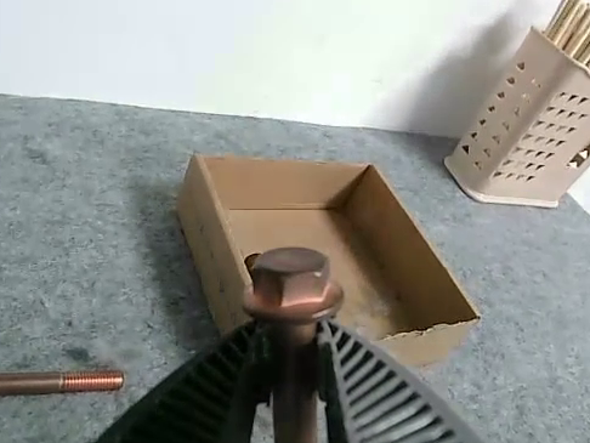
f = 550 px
the copper bolt near 290,290 depth from viewpoint: 10.8 centimeters
the beige slotted holder near 555,115 camera depth: 50.7 centimeters
spatial distance point 487,225 to the beige slotted holder near 555,115: 11.7 centimeters
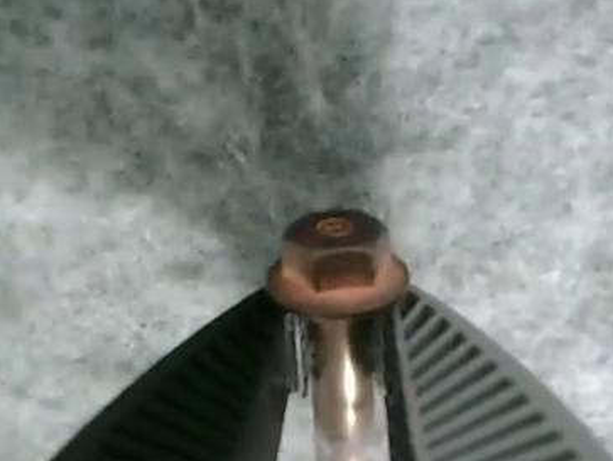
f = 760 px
point 335,125 depth from viewpoint: 11.1 centimeters
point 465,59 camera depth: 10.2 centimeters
spatial distance the bolt near 338,267 to point 443,137: 2.4 centimeters
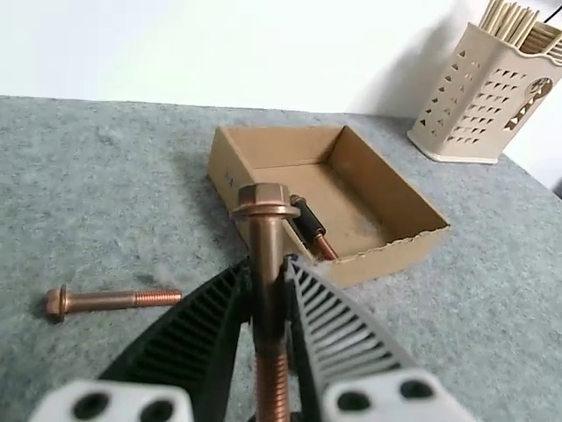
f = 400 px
the cream perforated holder near 492,88 depth from viewpoint: 47.4 centimeters
the copper bolt near 265,238 camera depth: 11.0 centimeters
spatial distance the copper bolt near 265,238 to point 340,206: 28.5 centimeters
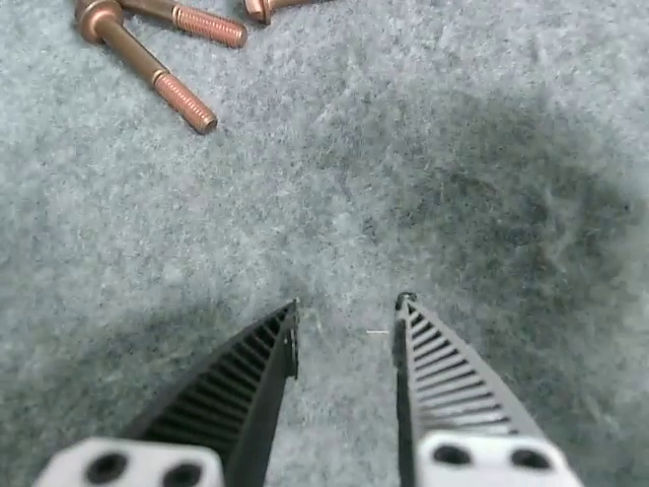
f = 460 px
the bolts near 153,74 depth from viewpoint: 18.3 centimeters
point 341,50 camera depth: 18.9 centimeters
spatial distance the bolts near 153,74 to point 25,84: 6.1 centimeters
